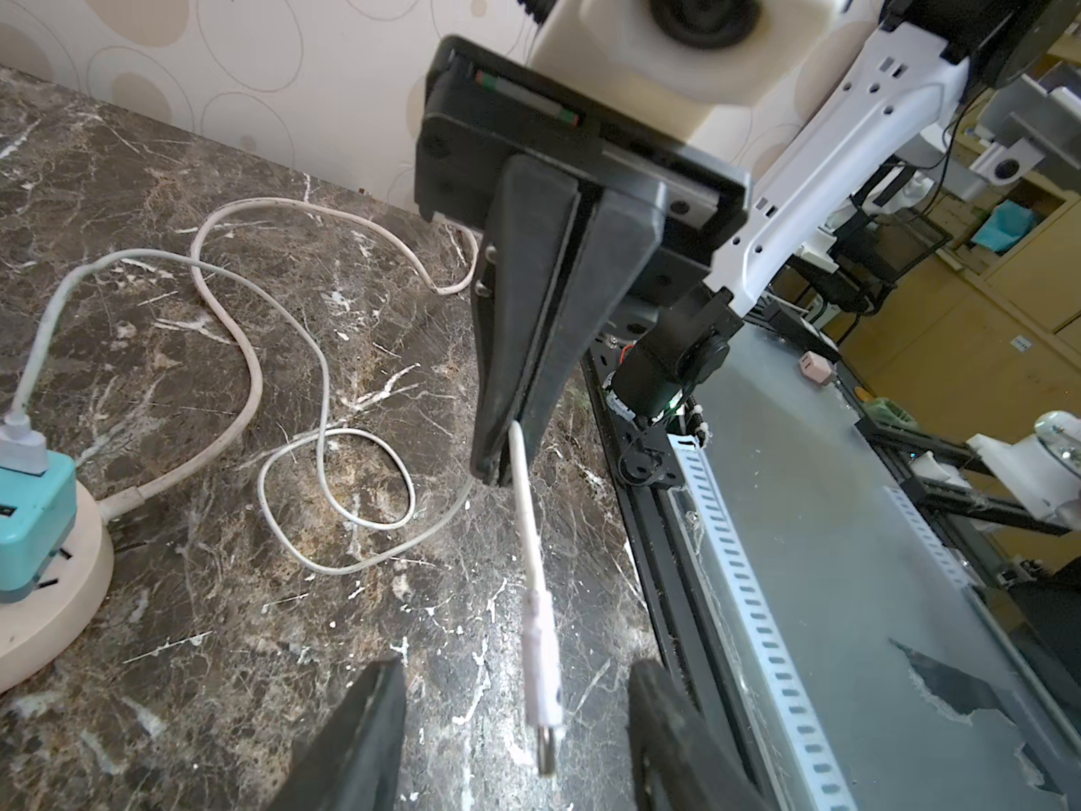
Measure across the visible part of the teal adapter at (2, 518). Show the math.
True span ~ 5.2 cm
Edge pixels: (2, 467), (3, 601)
Span in pixels = sqrt((3 - 2)**2 + (601 - 467)**2) = 134 px
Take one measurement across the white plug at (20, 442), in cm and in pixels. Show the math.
True span ~ 2.2 cm
Edge pixels: (20, 413), (20, 471)
Span in pixels = 471 - 413 = 58 px
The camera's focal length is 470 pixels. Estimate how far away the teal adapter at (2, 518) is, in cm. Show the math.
Depth = focal length * true span / span in pixels = 470 * 5.2 / 134 = 18.2 cm
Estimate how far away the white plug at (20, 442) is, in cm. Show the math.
Depth = focal length * true span / span in pixels = 470 * 2.2 / 58 = 17.8 cm
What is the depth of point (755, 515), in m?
0.490
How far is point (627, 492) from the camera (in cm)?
43.1
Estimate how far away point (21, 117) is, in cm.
42.0
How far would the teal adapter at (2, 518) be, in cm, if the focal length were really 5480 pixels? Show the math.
Depth = focal length * true span / span in pixels = 5480 * 5.2 / 134 = 212.7 cm
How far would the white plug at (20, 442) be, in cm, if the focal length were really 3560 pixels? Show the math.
Depth = focal length * true span / span in pixels = 3560 * 2.2 / 58 = 135.0 cm
